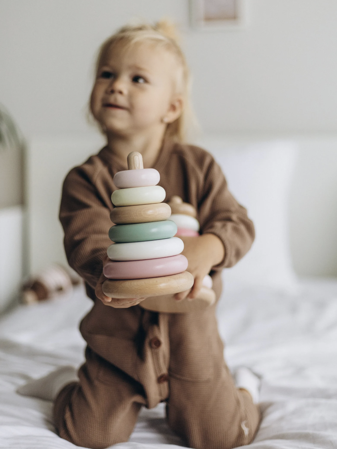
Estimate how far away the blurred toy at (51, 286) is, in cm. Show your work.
Endpoints: (22, 302), (73, 270)
Actual span: about 21.6 cm
Span in pixels = sqrt((73 - 22)^2 + (302 - 270)^2) = 60 px
Focal length: about 490 px
Distance = focal length * actual span / span in pixels = 490 * 21.6 / 60 = 176.4 cm
